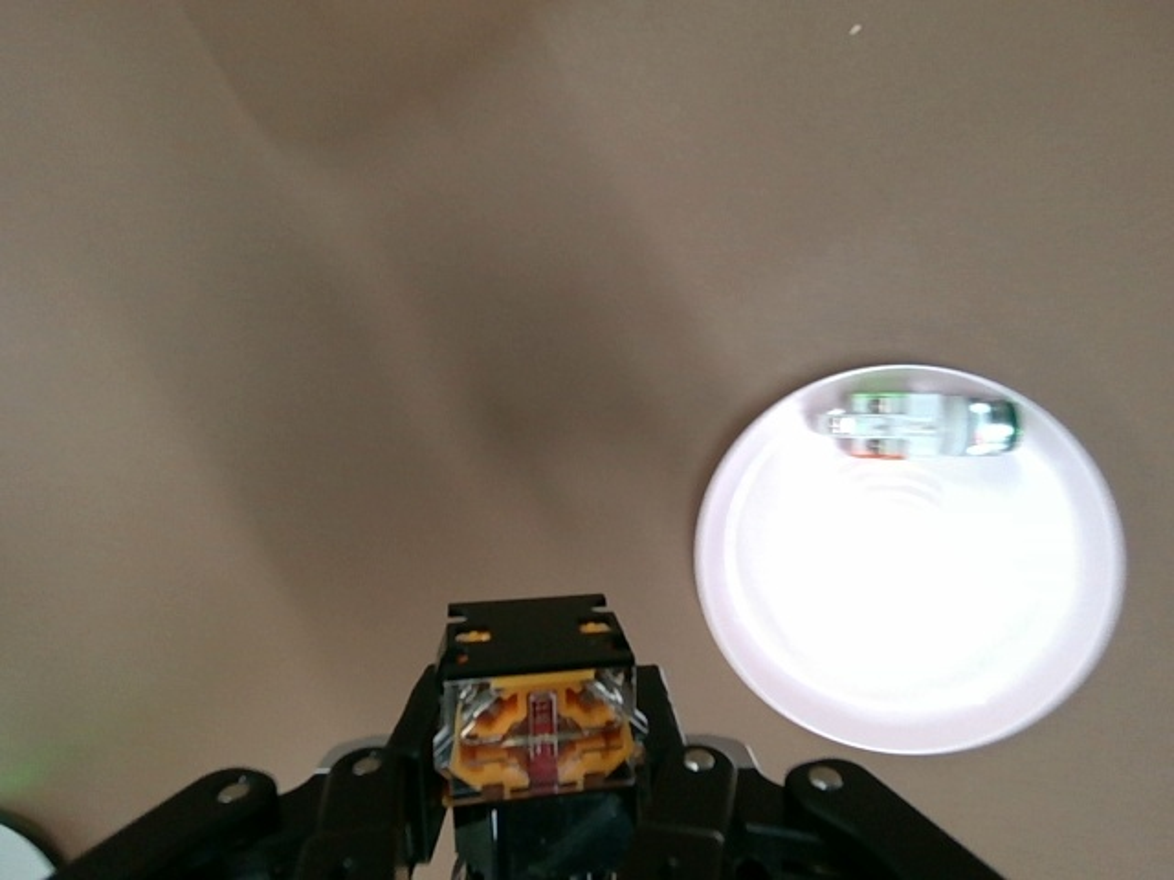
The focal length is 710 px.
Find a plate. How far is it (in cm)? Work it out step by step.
Location: (914, 605)
Opposite edges: (696, 559), (1123, 559)
Size in pixels = 1123 − 696 = 427 px
Real size ≈ 18.8 cm
Depth = focal length × real size ÷ size in pixels = 710 × 18.8 ÷ 427 = 31.3 cm
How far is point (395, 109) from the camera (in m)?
0.385
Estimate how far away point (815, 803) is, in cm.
10.2
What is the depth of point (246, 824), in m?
0.102
